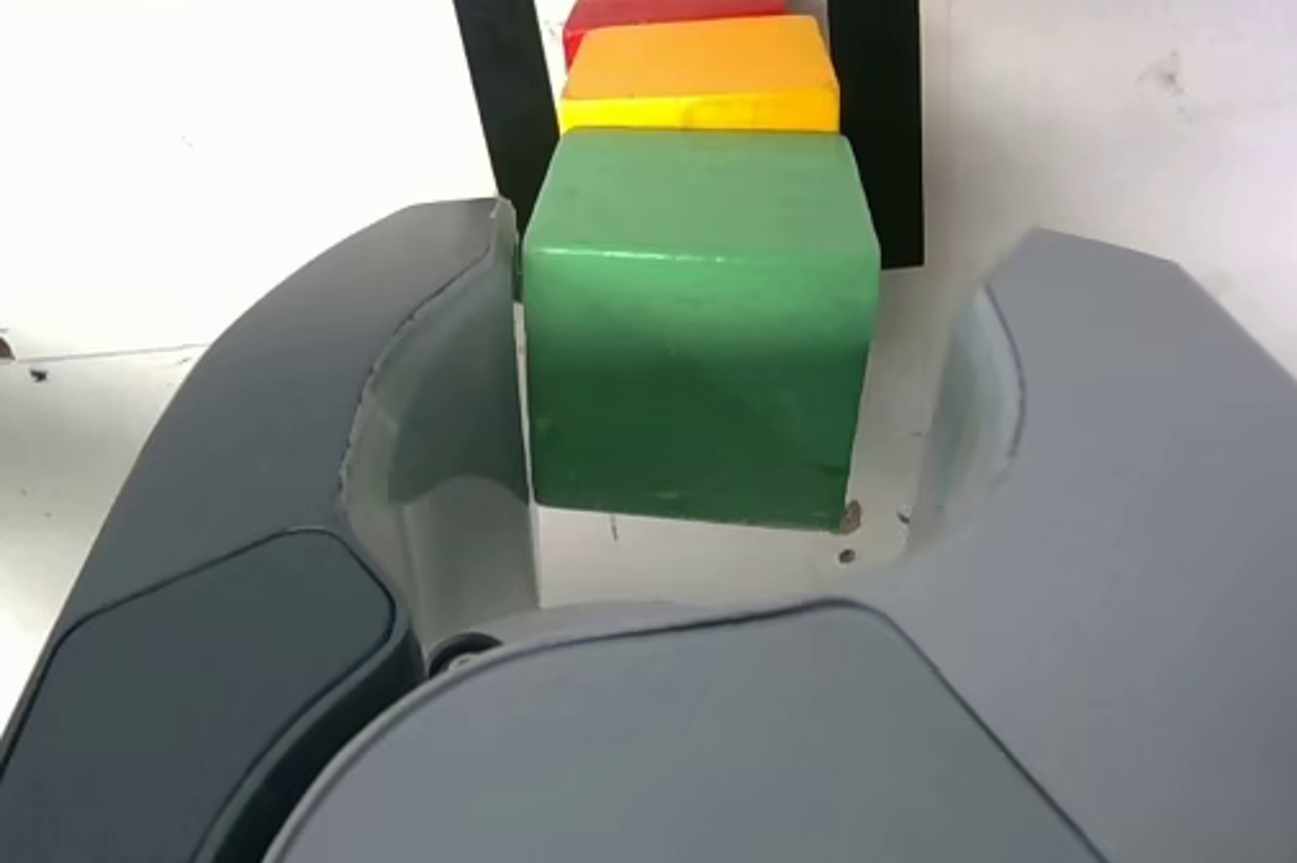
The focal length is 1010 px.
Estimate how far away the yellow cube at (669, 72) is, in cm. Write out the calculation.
Real span ≈ 4.0 cm
Edge pixels: (571, 72), (833, 74)
Span in pixels = √((833 − 571)² + (74 − 72)²) = 262 px
Depth = focal length × real span / span in pixels = 1010 × 4.0 / 262 = 15.4 cm
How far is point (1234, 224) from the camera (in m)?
0.216
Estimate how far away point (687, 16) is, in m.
0.179
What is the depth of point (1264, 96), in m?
0.202
